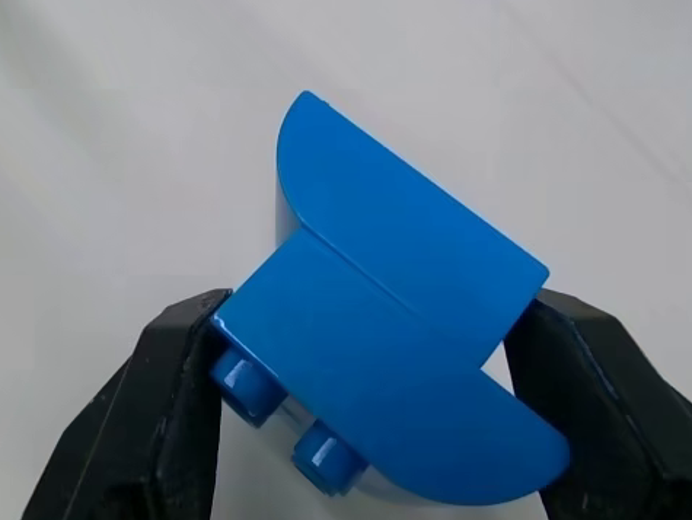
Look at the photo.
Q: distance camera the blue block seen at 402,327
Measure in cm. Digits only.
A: 7.5
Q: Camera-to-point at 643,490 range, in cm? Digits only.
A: 6.3
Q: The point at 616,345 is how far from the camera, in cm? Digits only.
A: 7.6
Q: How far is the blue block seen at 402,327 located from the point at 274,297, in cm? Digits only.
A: 1.7
